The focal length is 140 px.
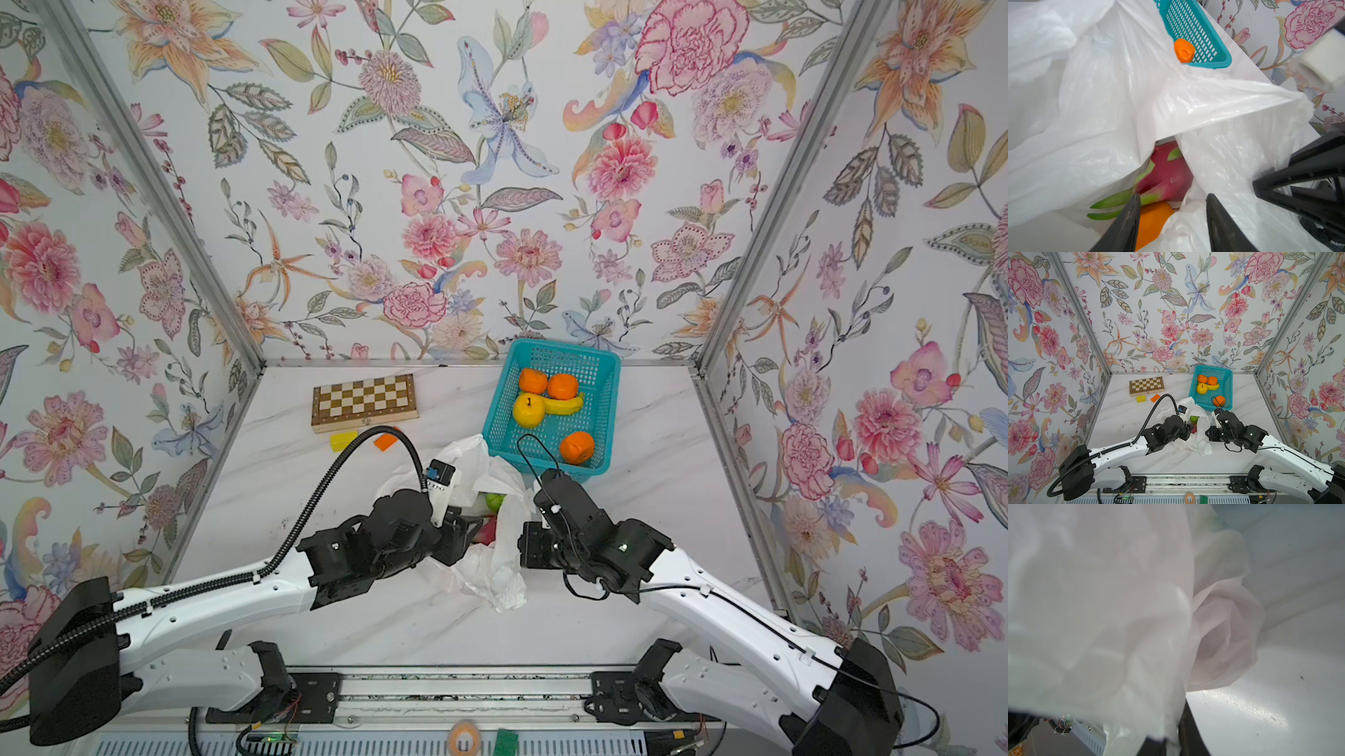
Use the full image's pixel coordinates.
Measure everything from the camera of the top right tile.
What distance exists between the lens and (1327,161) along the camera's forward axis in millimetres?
104

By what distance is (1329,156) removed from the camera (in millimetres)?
107

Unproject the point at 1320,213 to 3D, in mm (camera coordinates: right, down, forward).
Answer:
(113, 64, 115)

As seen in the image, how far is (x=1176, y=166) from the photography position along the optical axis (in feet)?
0.610

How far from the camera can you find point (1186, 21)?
376 millimetres

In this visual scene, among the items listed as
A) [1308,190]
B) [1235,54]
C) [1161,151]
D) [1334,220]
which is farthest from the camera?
[1235,54]

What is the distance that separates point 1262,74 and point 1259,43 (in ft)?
0.454

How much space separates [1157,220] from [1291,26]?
25.43 inches

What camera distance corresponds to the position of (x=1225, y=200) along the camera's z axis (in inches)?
5.73

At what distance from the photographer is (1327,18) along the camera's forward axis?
1.322 feet

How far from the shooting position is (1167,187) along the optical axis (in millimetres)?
181

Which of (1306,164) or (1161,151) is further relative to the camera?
(1161,151)

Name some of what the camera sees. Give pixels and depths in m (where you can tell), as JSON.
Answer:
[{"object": "pink-red dragon fruit", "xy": [1166, 174], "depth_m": 0.185}, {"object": "plastic bag", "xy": [1096, 122]}, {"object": "smooth orange fruit", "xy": [1151, 220], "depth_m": 0.167}]

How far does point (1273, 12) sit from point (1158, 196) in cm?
65.1

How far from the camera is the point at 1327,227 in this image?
0.112 meters

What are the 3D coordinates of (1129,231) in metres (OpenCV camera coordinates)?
(-0.024, 0.050, 0.073)

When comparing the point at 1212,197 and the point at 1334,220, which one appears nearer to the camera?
the point at 1212,197

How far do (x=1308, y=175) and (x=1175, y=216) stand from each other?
13.2 centimetres
